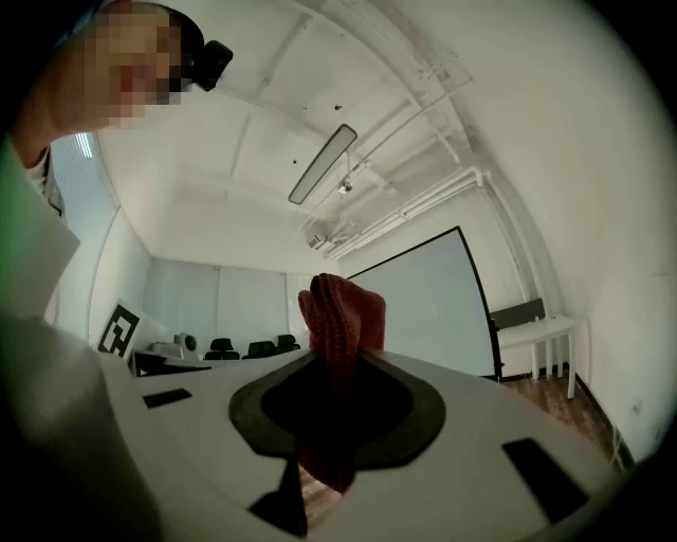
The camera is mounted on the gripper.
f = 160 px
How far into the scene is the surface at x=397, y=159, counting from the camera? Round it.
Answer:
It's about 2.4 m away.
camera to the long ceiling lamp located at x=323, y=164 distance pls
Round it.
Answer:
1.6 m, roughly.
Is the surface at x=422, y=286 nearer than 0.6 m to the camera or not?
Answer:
No.
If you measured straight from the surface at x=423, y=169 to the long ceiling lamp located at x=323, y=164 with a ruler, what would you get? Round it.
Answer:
Roughly 2.0 m.
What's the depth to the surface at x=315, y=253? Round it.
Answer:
I'd say 3.8 m.
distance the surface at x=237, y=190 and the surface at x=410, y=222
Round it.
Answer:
About 3.3 m, straight-line.
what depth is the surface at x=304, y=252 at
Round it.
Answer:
It's about 3.6 m away.
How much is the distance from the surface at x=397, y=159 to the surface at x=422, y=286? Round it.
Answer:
Just about 2.5 m.
